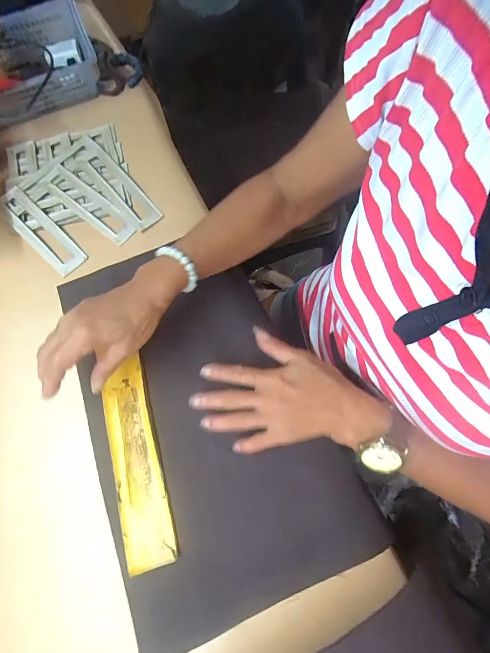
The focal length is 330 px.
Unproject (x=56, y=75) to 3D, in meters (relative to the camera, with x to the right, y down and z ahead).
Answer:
(-0.260, -0.345, 0.450)

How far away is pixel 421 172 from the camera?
0.190 m

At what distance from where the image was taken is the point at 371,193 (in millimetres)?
234

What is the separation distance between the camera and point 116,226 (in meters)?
0.430

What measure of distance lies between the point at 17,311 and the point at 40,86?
12.63 inches

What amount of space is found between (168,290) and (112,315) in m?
0.055

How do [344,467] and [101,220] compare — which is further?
[101,220]

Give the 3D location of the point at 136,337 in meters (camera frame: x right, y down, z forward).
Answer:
(-0.101, 0.011, 0.304)

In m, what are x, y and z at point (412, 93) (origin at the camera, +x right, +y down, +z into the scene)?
(0.094, -0.131, 0.183)

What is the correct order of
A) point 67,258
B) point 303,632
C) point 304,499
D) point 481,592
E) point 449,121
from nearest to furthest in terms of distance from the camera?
point 449,121 → point 303,632 → point 304,499 → point 67,258 → point 481,592

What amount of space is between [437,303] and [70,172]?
479 mm

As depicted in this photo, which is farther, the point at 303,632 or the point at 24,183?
the point at 24,183

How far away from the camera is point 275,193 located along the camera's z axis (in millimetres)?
332

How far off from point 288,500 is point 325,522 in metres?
0.041

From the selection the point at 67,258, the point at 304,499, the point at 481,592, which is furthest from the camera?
the point at 481,592

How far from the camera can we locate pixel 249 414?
12.27 inches

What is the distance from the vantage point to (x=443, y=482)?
0.277m

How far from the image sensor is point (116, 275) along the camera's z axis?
417 mm

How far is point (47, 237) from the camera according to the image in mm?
426

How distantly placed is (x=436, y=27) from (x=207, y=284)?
0.276m

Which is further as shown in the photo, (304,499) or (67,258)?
(67,258)

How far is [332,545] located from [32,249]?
479mm

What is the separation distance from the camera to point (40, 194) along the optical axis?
0.443 m
